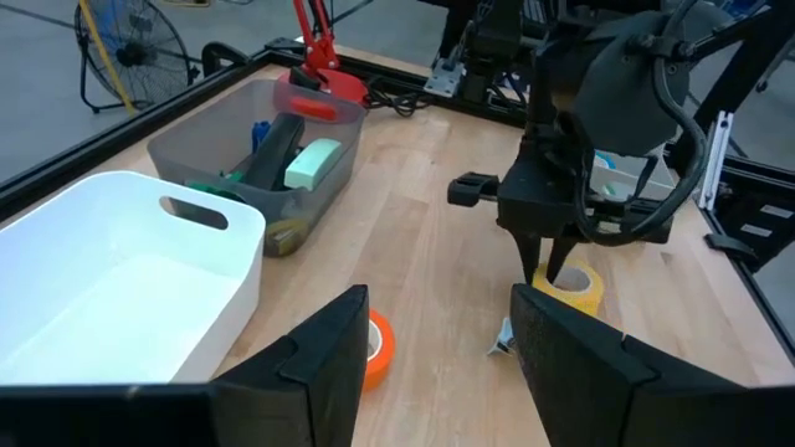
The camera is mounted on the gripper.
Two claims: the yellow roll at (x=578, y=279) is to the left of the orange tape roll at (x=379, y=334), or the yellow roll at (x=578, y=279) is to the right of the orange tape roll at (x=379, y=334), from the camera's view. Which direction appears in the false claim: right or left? left
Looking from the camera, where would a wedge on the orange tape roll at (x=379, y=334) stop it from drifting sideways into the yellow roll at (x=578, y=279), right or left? right
